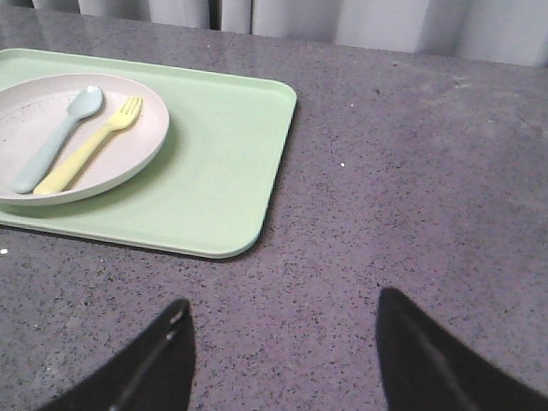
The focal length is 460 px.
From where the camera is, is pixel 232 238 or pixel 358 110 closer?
pixel 232 238

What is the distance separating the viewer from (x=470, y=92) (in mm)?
562

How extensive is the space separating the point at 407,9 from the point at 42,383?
58.4cm

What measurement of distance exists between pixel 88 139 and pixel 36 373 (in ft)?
0.788

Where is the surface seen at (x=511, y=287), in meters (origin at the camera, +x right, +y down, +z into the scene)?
(0.184, 0.063, 0.357)

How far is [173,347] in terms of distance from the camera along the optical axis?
0.092 metres

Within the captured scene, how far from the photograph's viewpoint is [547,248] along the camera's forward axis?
0.386 metres

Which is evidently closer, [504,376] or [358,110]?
[504,376]

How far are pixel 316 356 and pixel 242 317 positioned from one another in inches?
2.32

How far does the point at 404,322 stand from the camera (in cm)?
9.4

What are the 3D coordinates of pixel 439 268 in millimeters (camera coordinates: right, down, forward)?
(132, 50, 368)

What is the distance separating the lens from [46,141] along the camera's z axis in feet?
1.510

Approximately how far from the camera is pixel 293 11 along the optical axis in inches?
25.41

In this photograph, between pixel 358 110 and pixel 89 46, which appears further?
pixel 89 46

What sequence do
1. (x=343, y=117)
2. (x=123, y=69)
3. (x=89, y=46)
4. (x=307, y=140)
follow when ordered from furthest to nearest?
1. (x=89, y=46)
2. (x=123, y=69)
3. (x=343, y=117)
4. (x=307, y=140)

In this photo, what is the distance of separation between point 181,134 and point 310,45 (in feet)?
0.870

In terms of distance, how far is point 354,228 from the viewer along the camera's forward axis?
396 millimetres

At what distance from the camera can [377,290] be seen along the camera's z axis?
0.351 meters

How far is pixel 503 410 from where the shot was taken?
64 millimetres

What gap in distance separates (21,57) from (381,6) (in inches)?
18.38

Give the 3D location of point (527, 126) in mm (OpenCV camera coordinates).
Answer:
(284, -88, 514)

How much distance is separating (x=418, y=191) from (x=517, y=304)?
0.432ft

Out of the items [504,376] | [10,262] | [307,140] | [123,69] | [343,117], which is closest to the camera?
[504,376]
